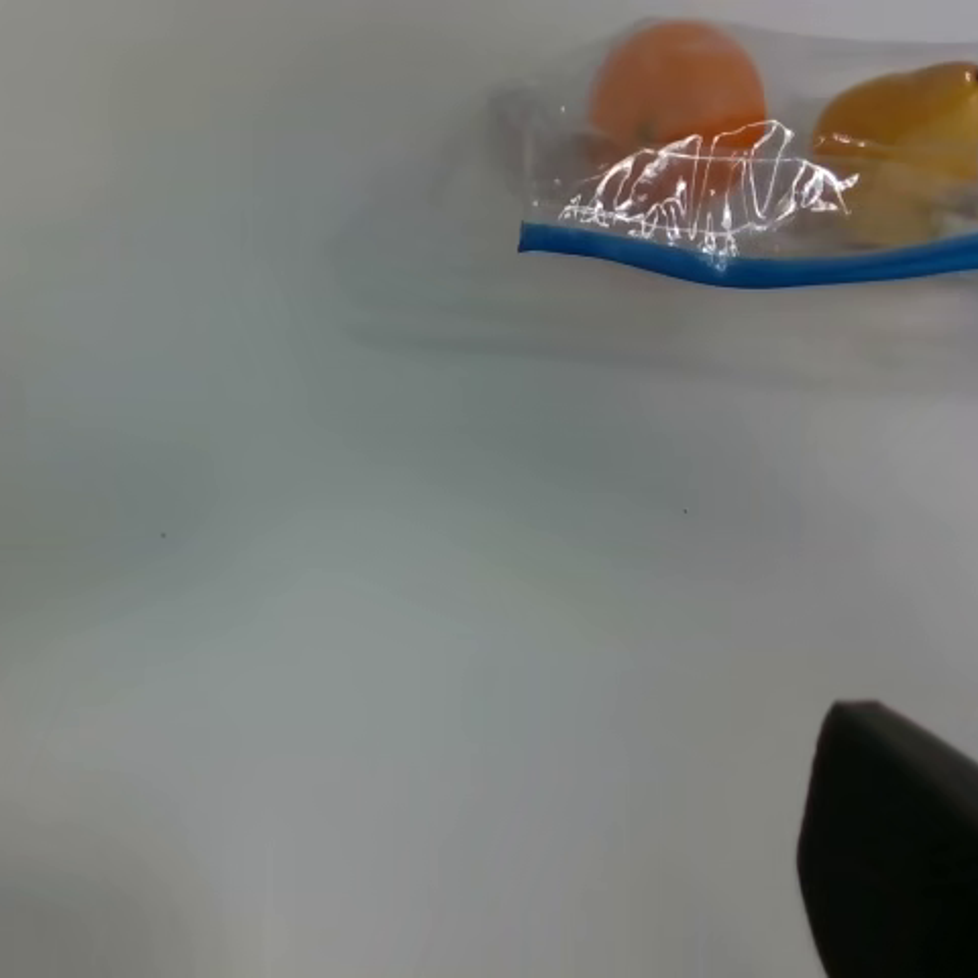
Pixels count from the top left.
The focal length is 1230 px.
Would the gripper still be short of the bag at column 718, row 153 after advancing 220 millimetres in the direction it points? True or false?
True.
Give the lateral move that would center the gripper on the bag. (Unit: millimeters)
Right 145 millimetres.
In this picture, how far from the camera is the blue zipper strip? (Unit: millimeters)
Roughly 506 millimetres.
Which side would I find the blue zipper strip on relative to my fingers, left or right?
Right.
